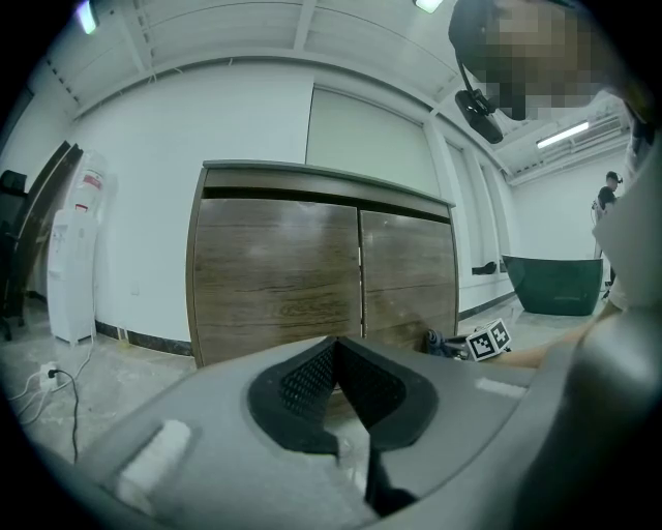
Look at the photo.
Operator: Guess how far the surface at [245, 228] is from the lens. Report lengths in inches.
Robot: 11.3
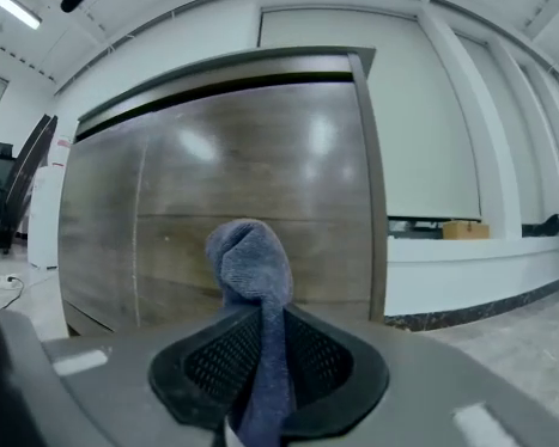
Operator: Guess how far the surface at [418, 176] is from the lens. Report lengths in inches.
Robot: 34.6
